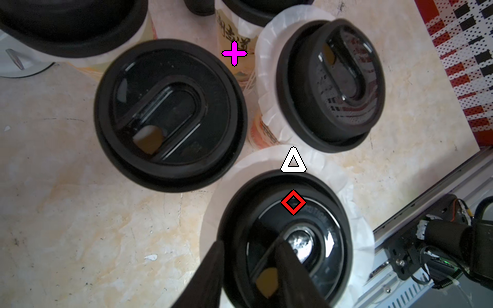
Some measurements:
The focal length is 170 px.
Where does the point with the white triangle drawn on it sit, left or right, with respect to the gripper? right
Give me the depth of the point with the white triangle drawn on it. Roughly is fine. about 12 centimetres
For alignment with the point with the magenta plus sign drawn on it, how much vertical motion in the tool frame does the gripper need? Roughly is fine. 9 centimetres up
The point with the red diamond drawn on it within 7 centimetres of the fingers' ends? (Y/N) Y
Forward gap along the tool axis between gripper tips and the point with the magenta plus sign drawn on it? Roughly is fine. about 14 centimetres
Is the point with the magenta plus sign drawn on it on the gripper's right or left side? left
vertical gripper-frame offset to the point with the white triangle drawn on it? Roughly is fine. 3 centimetres up
